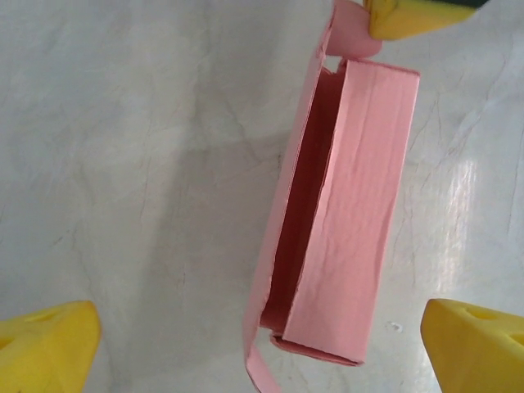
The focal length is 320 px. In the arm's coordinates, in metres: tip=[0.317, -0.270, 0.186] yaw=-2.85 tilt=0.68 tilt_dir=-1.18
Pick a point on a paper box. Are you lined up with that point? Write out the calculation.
Paper box: at (360, 205)
Where the gripper would land if it went straight down: (277, 287)
Gap right in the picture: about 0.046 m
Gap up in the picture: about 0.044 m
Picture right, in the arm's axes = (cos(yaw), sin(yaw)) = (cos(-2.85), sin(-2.85)) = (-0.958, -0.287)
Picture up, in the arm's axes = (-sin(yaw), cos(yaw)) = (0.287, -0.958)
Move = gap right * picture right + gap up * picture up = 0.046 * (-0.958, -0.287) + 0.044 * (0.287, -0.958) = (-0.031, -0.055) m
Target = tip + move = (0.317, -0.270) + (-0.031, -0.055) = (0.286, -0.325) m
Distance to move = sqrt((-0.031)^2 + (-0.055)^2) = 0.063 m
Lined up (within 0.02 m)? 0.063 >= 0.02, so no
